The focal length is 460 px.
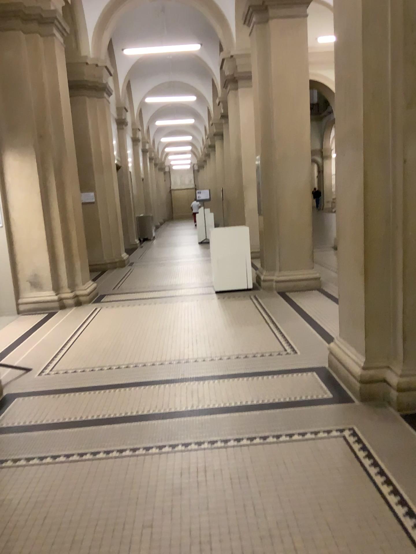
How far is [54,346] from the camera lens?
4.92 m

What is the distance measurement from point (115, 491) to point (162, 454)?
387 millimetres

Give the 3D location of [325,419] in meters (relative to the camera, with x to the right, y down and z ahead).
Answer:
(0.76, 0.94, 2.99)

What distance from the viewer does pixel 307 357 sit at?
13.6 ft

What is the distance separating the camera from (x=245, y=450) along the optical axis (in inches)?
106

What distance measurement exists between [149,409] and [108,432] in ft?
1.28

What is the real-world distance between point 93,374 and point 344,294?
2.27m

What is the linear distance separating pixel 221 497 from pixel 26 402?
6.50 ft

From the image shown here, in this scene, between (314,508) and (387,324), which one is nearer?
(314,508)

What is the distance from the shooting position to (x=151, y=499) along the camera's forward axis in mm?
2311

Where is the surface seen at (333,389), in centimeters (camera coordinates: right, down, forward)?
(94, 86, 344)

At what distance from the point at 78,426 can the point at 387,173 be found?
2.68m

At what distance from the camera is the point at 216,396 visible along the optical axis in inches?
137

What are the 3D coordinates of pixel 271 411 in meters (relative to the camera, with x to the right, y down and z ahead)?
(0.43, 0.94, 3.16)

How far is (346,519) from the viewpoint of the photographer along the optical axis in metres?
2.08

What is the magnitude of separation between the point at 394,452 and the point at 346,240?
1.54 metres

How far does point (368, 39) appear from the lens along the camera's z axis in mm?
2924

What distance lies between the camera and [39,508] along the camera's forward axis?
2.30 m

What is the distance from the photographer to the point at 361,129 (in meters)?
3.10
